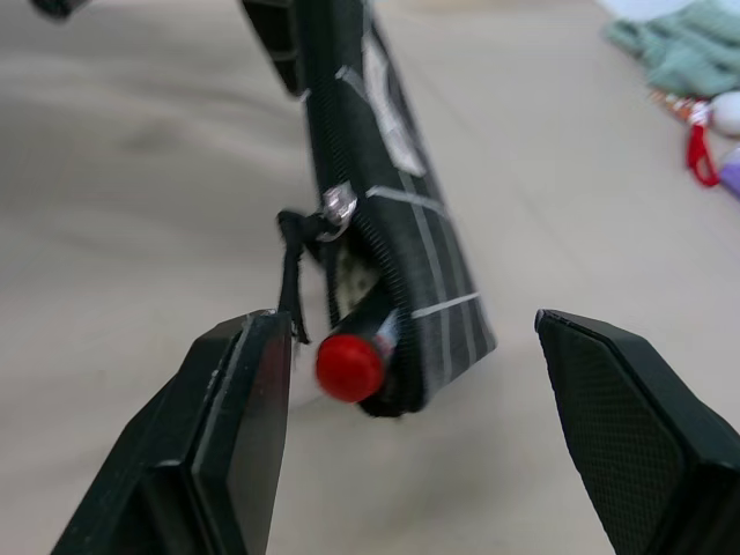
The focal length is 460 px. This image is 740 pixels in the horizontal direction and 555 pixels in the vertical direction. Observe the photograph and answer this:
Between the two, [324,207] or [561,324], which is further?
[324,207]

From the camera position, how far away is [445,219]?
16.8 cm

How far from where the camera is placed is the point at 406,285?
0.126m

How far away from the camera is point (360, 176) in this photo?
12.8 centimetres

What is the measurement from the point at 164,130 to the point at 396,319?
0.700 feet

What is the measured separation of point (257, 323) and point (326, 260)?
5.4 cm

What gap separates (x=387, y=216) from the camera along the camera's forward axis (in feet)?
0.424

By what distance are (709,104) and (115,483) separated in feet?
2.039

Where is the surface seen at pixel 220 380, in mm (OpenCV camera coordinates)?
(-21, 15, 66)

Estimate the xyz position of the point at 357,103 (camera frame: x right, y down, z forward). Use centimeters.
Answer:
(-0.2, -5.1, 13.4)

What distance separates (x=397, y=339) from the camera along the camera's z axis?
0.403 feet

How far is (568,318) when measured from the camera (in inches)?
3.66

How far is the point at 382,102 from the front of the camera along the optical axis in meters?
0.148

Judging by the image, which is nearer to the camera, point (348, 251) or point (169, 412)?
point (169, 412)

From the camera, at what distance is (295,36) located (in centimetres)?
13.7

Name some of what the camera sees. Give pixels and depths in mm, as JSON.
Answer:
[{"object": "red marker", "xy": [349, 363], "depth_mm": 111}]
